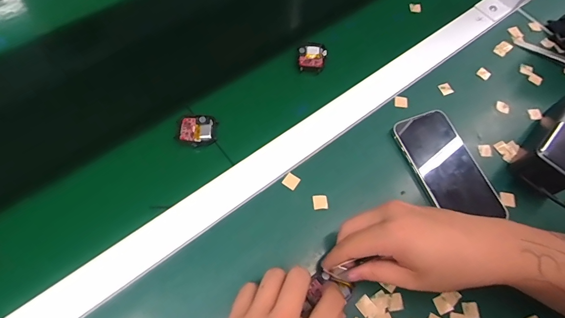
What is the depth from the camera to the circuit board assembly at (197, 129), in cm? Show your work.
Edges: (178, 132), (215, 132)
Physical size across the line of sight ≈ 4.2 cm
Apparent size = 215 - 178 = 37 px
Focal length ≈ 340 px
Depth = focal length × physical size / apparent size = 340 × 4.2 / 37 = 38.6 cm
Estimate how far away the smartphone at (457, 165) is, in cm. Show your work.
Edges: (418, 114), (485, 216)
Physical size across the line of sight ≈ 13.7 cm
Apparent size = √((485 - 418)² + (216 - 114)²) = 122 px
Depth = focal length × physical size / apparent size = 340 × 13.7 / 122 = 38.2 cm
